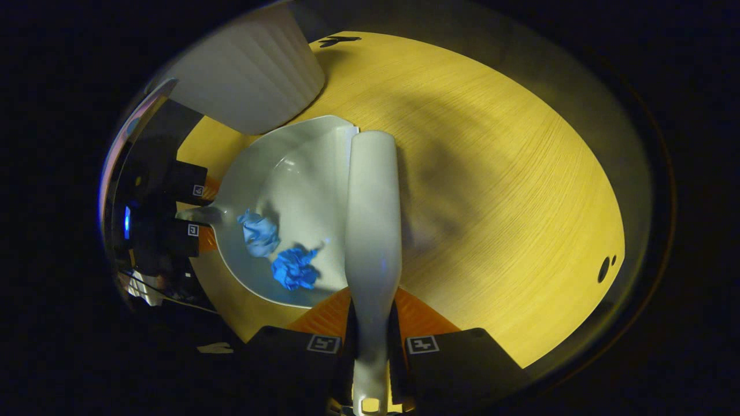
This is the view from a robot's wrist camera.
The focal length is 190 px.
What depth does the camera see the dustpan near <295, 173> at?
15.4 centimetres
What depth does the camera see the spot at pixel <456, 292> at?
15.5 centimetres
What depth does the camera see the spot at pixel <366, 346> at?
7.8 centimetres
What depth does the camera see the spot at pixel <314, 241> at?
16.1 centimetres
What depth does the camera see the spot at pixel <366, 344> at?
7.8 centimetres
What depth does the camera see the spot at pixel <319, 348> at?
5.2 centimetres
